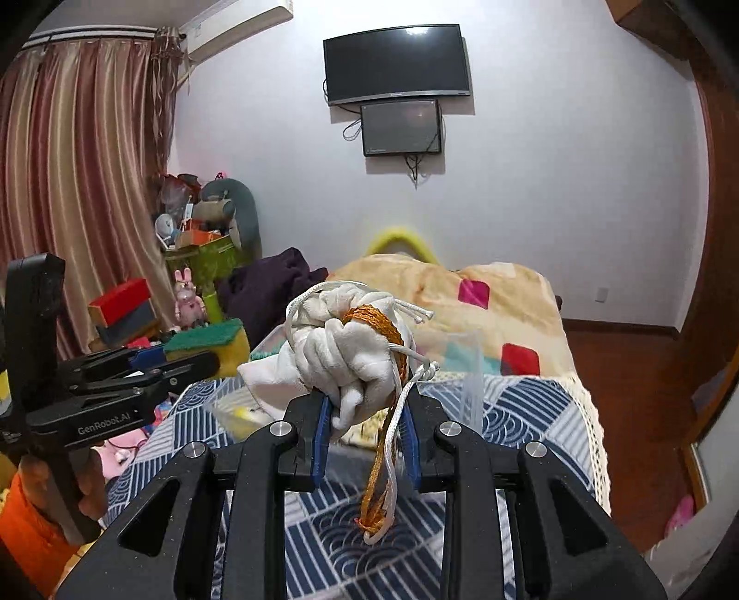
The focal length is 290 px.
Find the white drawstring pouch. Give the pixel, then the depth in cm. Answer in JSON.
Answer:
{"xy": [351, 351], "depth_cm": 10.5}

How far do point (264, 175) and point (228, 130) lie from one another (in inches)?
18.11

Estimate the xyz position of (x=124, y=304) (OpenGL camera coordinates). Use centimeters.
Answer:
(-94.8, 0.6, -85.2)

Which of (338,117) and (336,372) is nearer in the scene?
(336,372)

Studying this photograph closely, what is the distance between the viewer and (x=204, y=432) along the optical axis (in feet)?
0.993

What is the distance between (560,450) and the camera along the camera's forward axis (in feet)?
0.617

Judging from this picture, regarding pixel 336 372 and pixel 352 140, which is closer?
pixel 336 372

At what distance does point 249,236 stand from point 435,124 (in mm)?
1247

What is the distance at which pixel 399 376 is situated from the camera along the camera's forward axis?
109mm

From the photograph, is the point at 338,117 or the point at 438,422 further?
the point at 338,117

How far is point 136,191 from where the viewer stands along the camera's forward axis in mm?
1305

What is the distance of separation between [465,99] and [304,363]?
60.19 inches

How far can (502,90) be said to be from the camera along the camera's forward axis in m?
0.987

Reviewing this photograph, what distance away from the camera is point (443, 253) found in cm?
150.5

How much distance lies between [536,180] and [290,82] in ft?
4.820

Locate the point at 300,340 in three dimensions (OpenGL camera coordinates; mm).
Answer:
(-25, -14, -115)

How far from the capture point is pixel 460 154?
122.9cm

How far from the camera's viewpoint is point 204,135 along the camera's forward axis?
60.64 inches
